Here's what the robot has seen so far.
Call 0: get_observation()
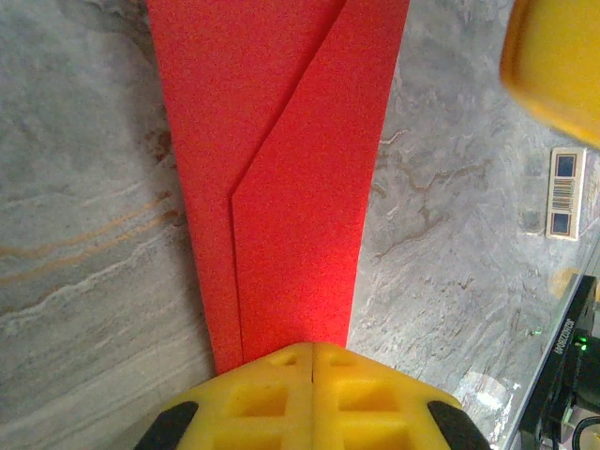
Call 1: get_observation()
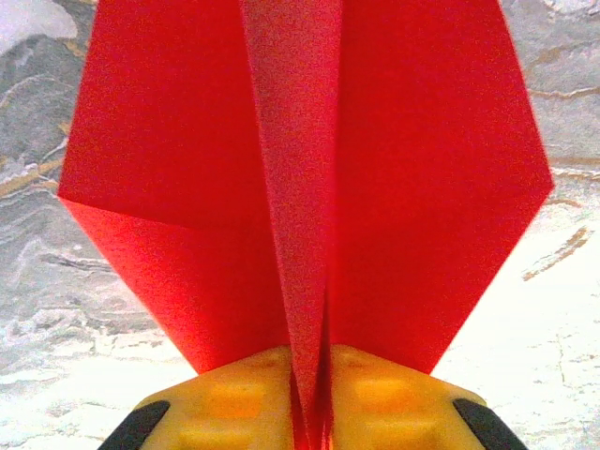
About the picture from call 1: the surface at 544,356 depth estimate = 11.8 cm
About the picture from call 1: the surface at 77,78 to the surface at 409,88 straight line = 7.3 cm
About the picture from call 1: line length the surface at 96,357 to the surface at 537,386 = 13.8 cm
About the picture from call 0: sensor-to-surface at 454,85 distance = 13.5 cm
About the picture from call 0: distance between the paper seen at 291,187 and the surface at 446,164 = 8.2 cm
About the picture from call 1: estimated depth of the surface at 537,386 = 12.2 cm
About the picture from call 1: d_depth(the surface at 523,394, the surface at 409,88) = 3.9 cm
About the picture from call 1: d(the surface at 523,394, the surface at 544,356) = 1.5 cm
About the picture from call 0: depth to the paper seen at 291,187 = 8.0 cm
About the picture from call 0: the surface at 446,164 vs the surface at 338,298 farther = the surface at 446,164
